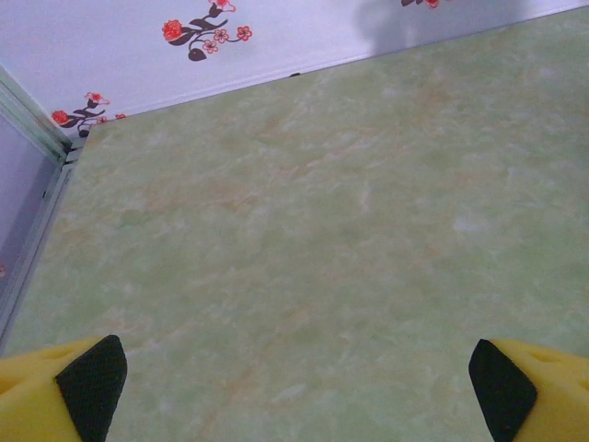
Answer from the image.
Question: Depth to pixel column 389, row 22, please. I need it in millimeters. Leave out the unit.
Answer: 489

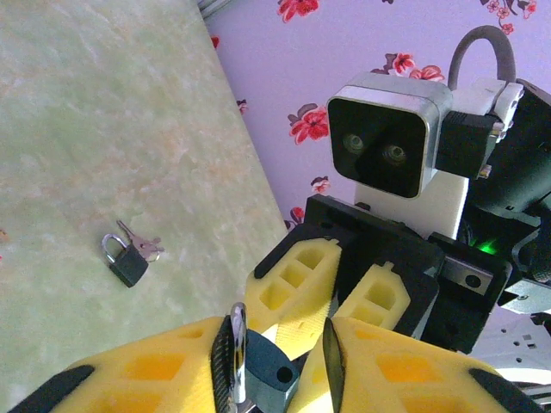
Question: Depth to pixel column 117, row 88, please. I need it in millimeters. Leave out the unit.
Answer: 412

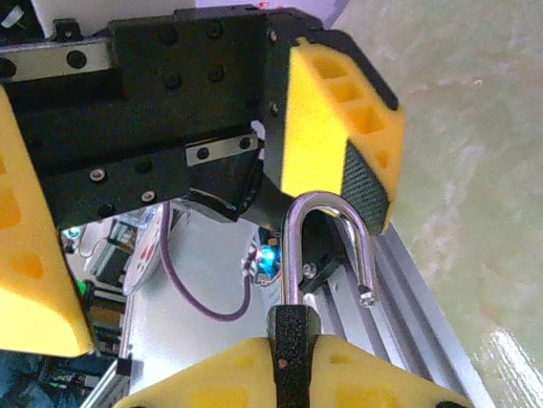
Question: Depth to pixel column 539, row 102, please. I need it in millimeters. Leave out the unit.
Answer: 247

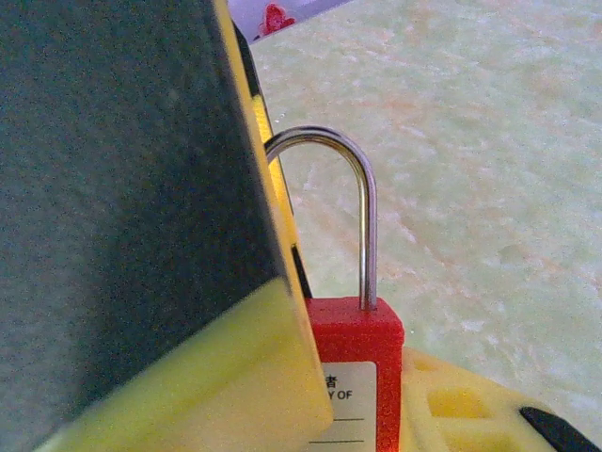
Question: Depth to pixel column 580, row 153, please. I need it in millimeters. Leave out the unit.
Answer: 311

